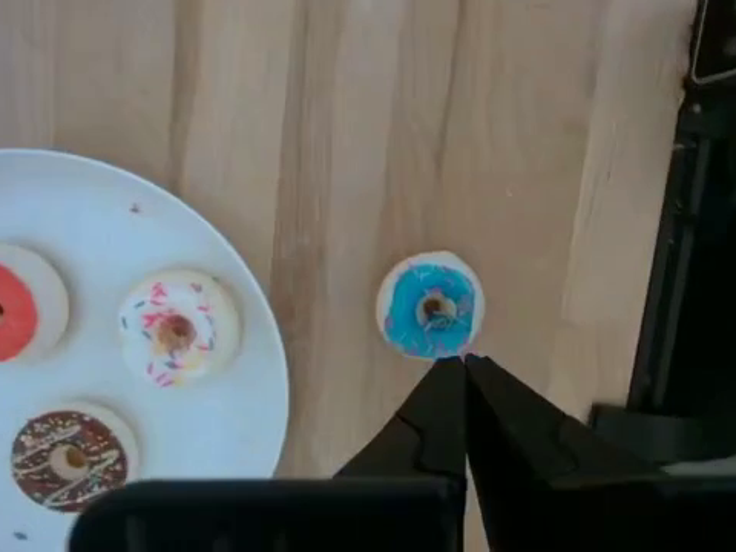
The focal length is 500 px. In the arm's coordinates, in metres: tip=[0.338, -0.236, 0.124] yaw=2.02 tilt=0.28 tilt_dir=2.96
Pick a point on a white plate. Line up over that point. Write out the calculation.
White plate: at (72, 201)
Spot straight below the gripper: (393, 294)
Gap right in the picture: about -0.132 m
Gap up in the picture: about 0.040 m
Picture right, in the arm's axes = (cos(yaw), sin(yaw)) = (cos(2.02), sin(2.02)) = (-0.434, 0.901)
Picture up, in the arm's axes = (-sin(yaw), cos(yaw)) = (-0.901, -0.434)
Move = gap right * picture right + gap up * picture up = -0.132 * (-0.434, 0.901) + 0.040 * (-0.901, -0.434) = (0.021, -0.136) m
Target = tip + move = (0.338, -0.236) + (0.021, -0.136) = (0.359, -0.372) m
Distance to move = sqrt(0.021^2 + (-0.136)^2) = 0.138 m
Lined up before the move (within 0.02 m)? 0.138 >= 0.02, so no
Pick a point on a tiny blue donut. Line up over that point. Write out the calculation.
Tiny blue donut: at (434, 304)
Spot straight below the gripper: (393, 294)
Gap right in the picture: about 0.018 m
Gap up in the picture: about -0.004 m
Picture right, in the arm's axes = (cos(yaw), sin(yaw)) = (cos(2.02), sin(2.02)) = (-0.434, 0.901)
Picture up, in the arm's axes = (-sin(yaw), cos(yaw)) = (-0.901, -0.434)
Move = gap right * picture right + gap up * picture up = 0.018 * (-0.434, 0.901) + (-0.004) * (-0.901, -0.434) = (-0.004, 0.018) m
Target = tip + move = (0.338, -0.236) + (-0.004, 0.018) = (0.334, -0.218) m
Distance to move = sqrt((-0.004)^2 + 0.018^2) = 0.018 m
Lined up before the move (within 0.02 m)? 0.018 < 0.02, so yes
